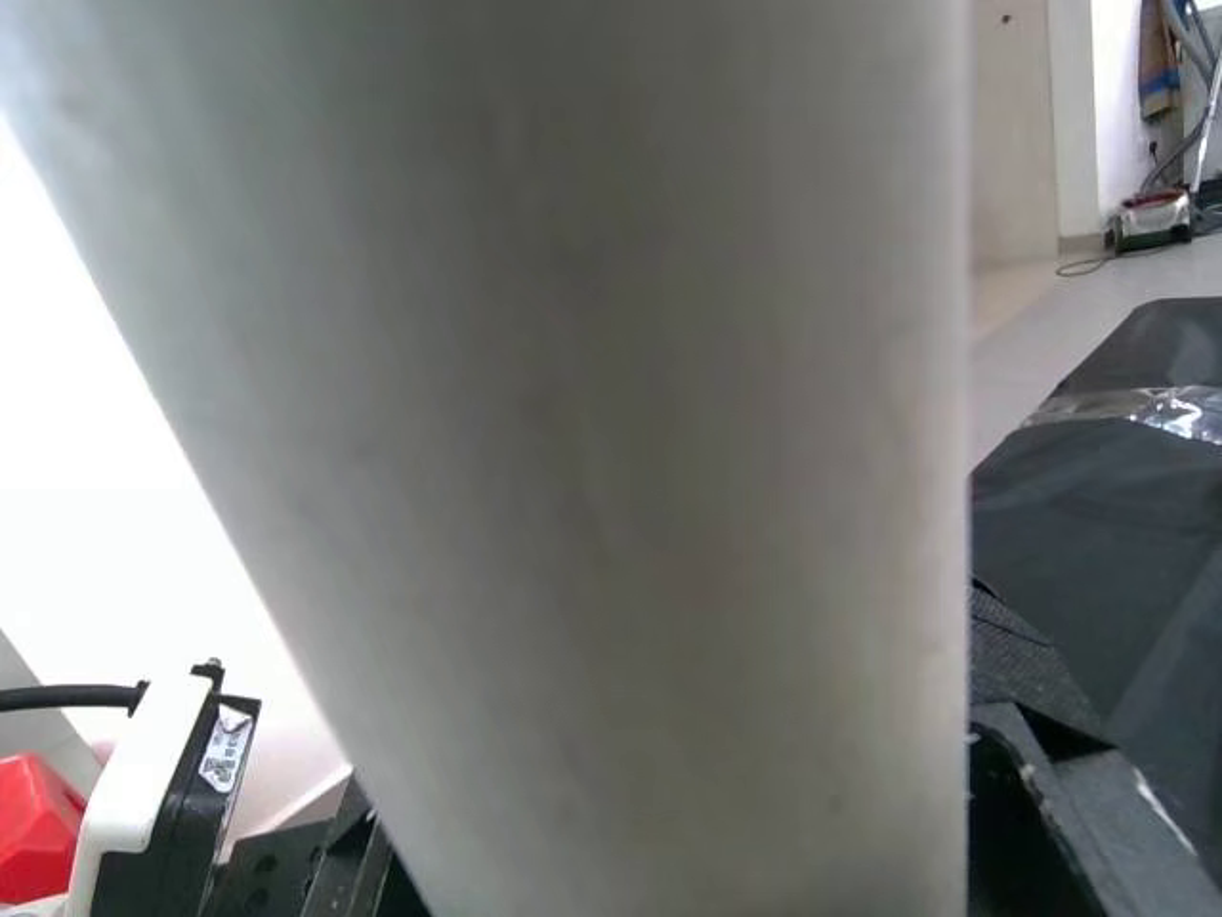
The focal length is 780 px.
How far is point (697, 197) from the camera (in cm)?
4.0
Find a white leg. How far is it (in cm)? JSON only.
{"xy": [631, 459], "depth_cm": 4.5}
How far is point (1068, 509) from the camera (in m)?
0.45
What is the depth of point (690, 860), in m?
0.06
